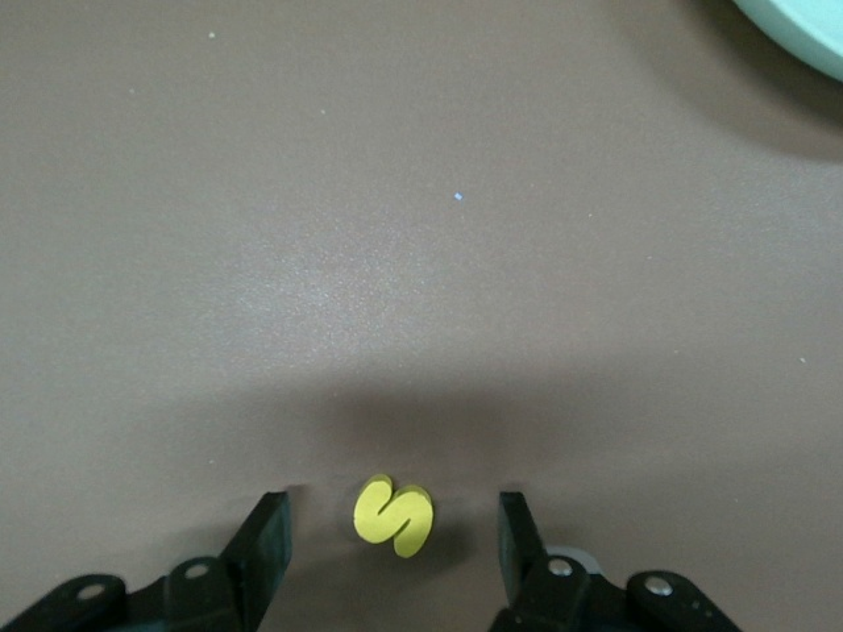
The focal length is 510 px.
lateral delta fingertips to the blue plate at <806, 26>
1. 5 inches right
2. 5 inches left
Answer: 1
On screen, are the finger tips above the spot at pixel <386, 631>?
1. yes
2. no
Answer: 1
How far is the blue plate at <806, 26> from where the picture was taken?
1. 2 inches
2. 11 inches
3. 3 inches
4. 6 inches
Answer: 4
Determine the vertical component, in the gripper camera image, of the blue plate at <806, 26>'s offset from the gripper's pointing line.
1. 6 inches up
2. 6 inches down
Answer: 1
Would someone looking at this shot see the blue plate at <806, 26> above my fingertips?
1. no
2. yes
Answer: 2
